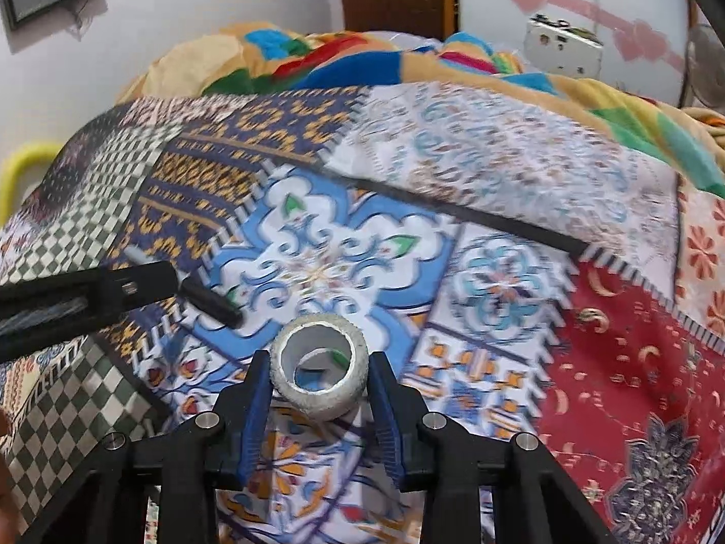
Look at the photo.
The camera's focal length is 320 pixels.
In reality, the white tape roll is 3.8 cm wide.
